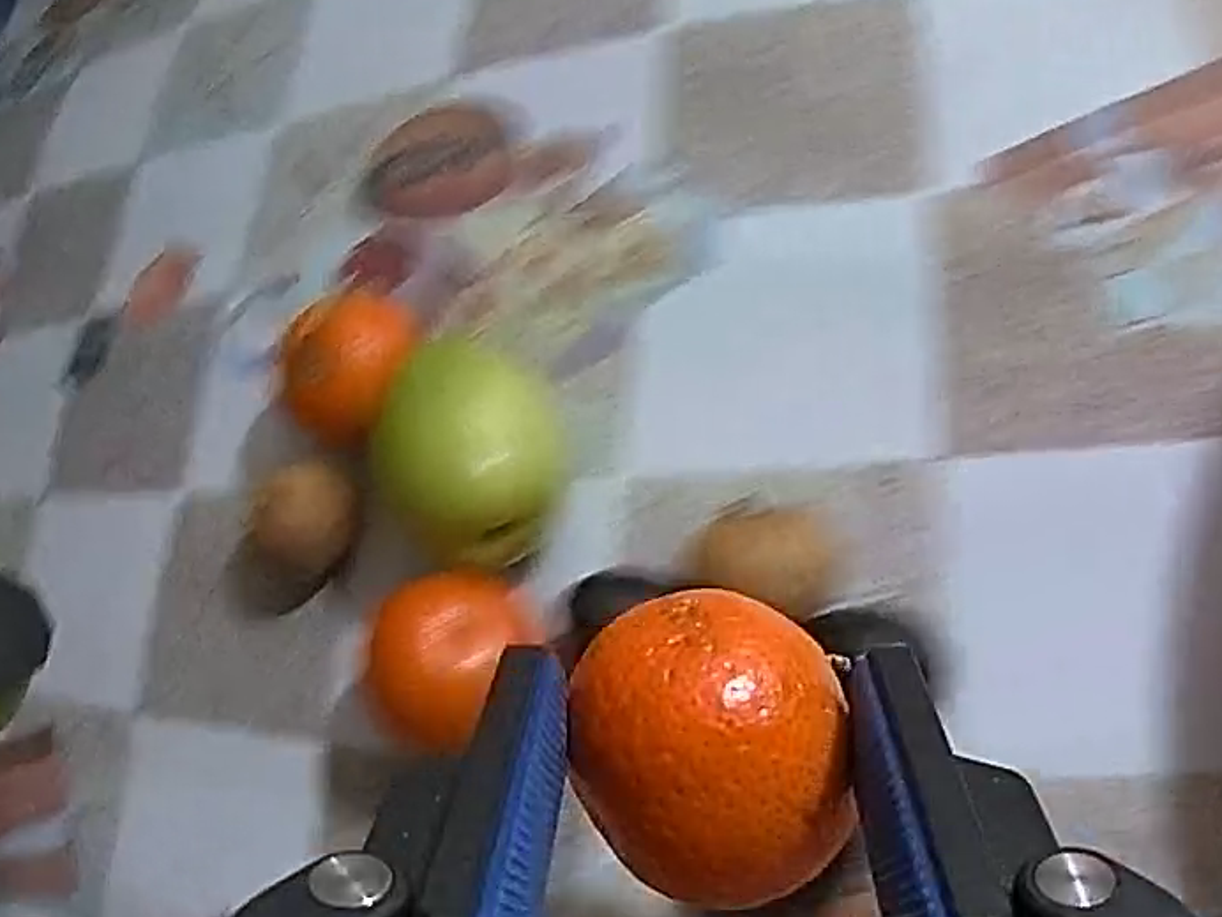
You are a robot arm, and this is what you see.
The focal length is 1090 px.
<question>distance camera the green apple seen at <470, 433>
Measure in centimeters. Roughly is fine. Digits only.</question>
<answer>21</answer>
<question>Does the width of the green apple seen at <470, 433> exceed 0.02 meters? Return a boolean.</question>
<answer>true</answer>
